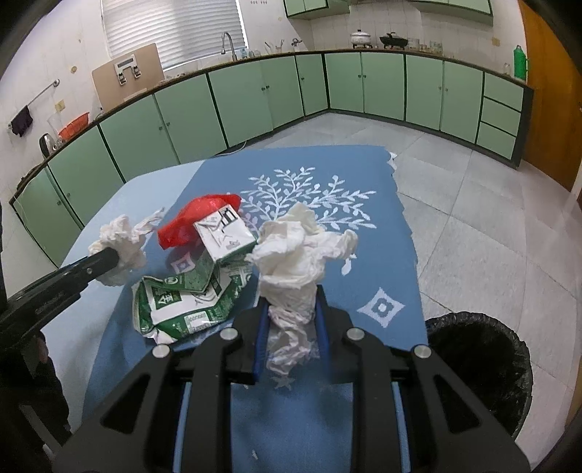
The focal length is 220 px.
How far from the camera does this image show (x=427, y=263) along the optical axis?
72.4cm

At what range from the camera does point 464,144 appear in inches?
53.95

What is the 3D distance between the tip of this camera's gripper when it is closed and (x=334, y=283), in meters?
0.050

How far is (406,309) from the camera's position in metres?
0.138

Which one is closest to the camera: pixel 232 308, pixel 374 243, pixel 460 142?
pixel 232 308

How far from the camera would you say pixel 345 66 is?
67.61 inches

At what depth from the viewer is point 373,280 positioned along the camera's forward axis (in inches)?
6.41

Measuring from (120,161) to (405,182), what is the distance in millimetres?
1803

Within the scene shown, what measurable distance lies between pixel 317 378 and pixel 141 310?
0.149m

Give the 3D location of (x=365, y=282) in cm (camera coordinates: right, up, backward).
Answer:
(5.6, -3.4, -16.3)

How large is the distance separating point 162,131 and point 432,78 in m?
2.169

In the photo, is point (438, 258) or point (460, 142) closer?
point (438, 258)

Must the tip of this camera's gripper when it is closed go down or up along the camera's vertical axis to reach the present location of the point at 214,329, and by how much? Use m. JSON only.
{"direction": "down", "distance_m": 0.034}

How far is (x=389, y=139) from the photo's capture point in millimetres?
1533

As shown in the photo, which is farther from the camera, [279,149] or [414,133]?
[414,133]

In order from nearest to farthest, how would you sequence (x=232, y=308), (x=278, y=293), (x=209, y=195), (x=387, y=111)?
(x=278, y=293) < (x=232, y=308) < (x=209, y=195) < (x=387, y=111)

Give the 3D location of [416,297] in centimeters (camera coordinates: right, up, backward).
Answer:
(9.3, -4.4, -14.4)

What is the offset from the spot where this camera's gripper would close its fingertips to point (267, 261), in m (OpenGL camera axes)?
(-0.013, 0.026, 0.025)

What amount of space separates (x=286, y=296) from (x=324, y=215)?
0.453 ft

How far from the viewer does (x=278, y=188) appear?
27.8 centimetres

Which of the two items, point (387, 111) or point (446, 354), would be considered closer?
point (446, 354)

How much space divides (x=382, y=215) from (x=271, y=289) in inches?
6.08

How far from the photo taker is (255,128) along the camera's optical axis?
1.757 m

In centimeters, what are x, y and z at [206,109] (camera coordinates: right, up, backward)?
(-64.8, 96.5, -137.8)

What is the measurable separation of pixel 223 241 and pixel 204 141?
1680 millimetres

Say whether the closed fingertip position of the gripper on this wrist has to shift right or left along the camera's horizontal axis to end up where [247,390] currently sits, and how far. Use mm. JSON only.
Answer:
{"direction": "left", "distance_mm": 31}

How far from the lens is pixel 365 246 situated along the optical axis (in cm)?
18.8
